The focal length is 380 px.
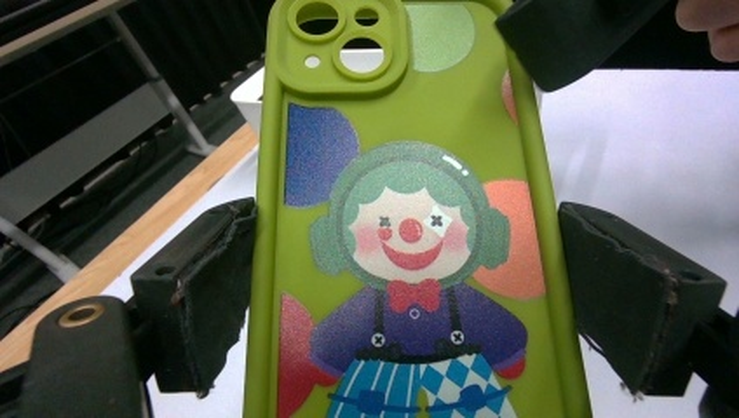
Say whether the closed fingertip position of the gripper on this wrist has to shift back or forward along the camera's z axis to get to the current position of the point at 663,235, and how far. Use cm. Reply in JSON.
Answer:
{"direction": "forward", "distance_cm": 14.3}

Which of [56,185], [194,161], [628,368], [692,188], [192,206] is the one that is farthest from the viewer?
[194,161]

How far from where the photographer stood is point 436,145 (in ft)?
0.300

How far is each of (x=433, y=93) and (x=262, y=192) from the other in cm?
4.9

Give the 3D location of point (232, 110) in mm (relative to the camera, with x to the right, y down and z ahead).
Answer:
(-769, -558, 2119)

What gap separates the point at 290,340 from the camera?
3.11 inches

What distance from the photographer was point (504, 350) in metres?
0.078

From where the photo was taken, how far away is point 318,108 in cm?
9.4

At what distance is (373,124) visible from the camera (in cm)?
9.3

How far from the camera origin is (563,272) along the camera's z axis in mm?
81

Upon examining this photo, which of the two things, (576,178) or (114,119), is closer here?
(576,178)

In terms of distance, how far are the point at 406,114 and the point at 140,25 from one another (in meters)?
2.323

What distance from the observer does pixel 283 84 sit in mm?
94

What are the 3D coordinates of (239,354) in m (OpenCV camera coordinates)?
(-0.094, 0.105, 0.274)

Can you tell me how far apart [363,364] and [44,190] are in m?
1.758

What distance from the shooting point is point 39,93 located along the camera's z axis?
5.076 ft

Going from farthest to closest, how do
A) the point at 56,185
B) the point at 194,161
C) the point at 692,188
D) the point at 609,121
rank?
the point at 194,161
the point at 56,185
the point at 609,121
the point at 692,188

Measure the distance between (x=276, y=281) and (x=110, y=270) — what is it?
1.407 ft

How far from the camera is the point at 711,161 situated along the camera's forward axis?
0.950ft

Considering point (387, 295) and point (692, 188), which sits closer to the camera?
point (387, 295)

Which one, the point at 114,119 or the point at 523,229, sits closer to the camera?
the point at 523,229

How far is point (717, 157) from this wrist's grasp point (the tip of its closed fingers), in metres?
0.317

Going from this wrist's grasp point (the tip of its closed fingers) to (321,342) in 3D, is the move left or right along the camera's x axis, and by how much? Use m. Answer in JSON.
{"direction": "left", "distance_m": 0.020}

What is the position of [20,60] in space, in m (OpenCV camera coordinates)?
(-1.374, -0.589, 1.481)

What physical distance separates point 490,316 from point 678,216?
10.45 inches

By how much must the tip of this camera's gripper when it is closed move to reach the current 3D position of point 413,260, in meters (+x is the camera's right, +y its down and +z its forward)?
(0.000, 0.004, -0.030)

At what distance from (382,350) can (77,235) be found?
199.8 cm
